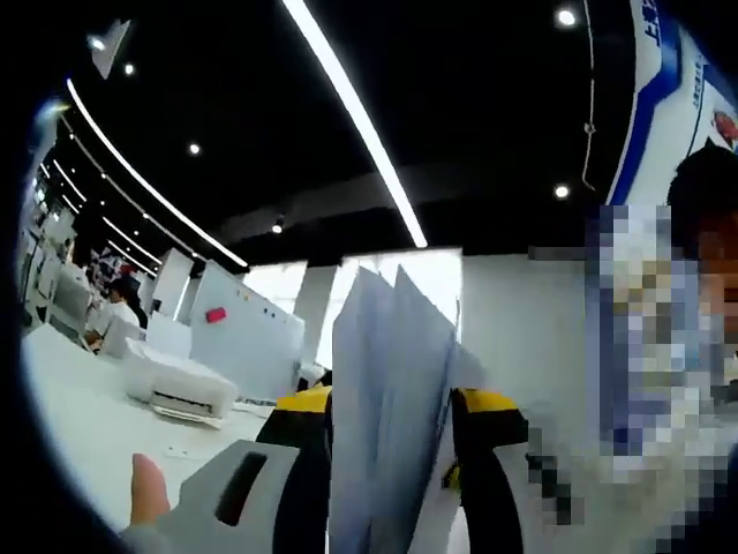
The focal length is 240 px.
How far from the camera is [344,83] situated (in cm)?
122.7

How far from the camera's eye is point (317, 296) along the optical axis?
3.374 meters

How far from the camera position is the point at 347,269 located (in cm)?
345.6

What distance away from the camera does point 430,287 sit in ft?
9.401

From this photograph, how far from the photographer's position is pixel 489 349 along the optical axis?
7.453 feet
